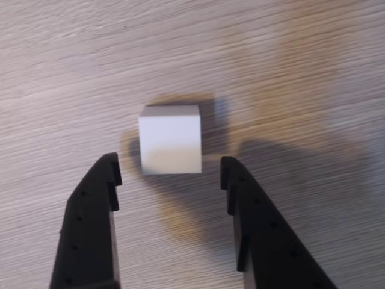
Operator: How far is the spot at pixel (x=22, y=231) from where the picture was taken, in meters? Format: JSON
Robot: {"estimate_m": 0.136}
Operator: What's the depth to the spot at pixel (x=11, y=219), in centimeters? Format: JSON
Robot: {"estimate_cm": 13.5}
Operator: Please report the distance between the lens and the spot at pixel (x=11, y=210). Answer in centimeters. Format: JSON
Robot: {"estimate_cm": 13.4}
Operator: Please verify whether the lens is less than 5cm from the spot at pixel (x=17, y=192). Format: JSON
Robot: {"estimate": false}
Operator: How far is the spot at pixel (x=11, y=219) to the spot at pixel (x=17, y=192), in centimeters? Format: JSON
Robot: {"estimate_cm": 2.0}
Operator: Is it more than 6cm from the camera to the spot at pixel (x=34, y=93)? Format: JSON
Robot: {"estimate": true}
